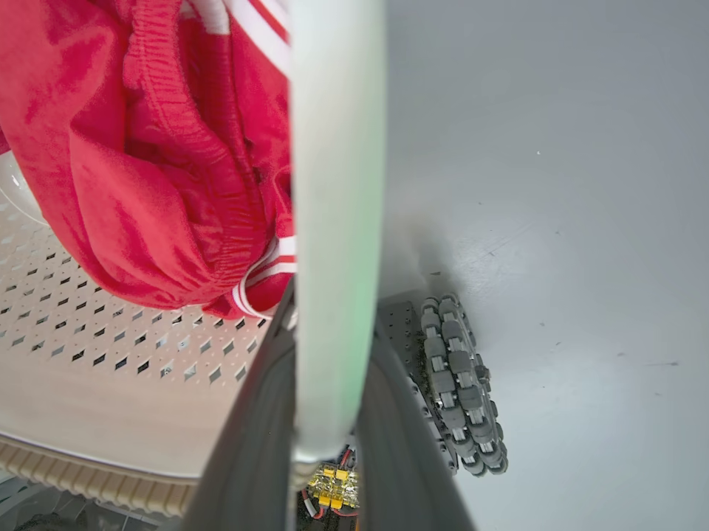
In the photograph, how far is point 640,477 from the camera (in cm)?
59.2

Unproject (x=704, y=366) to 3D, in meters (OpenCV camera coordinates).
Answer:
(0.445, 0.129, 0.487)

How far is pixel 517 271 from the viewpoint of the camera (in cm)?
46.4

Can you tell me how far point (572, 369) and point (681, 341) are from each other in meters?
0.128

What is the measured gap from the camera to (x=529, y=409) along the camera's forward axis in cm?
55.8

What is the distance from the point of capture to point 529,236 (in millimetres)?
443

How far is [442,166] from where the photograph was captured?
42.2 cm

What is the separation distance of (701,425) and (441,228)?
47.2 cm

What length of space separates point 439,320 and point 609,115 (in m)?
0.272

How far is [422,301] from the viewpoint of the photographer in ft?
1.651

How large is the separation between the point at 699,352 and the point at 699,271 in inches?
4.71

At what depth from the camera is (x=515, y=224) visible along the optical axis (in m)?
0.439

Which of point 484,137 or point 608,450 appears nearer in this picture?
point 484,137

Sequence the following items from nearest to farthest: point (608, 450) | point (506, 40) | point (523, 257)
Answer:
point (506, 40), point (523, 257), point (608, 450)

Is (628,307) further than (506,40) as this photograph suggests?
Yes

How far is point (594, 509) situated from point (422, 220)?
603mm

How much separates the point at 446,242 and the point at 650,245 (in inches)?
8.63

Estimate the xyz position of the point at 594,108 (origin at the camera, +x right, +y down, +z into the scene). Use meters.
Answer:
(0.238, -0.156, 0.376)

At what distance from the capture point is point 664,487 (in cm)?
59.7

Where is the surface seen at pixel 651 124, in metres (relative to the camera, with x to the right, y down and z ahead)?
(0.294, -0.141, 0.377)

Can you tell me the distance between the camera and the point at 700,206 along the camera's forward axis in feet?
1.322

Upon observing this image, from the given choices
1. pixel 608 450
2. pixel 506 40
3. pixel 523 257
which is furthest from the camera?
pixel 608 450

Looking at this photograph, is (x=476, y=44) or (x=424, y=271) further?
(x=424, y=271)
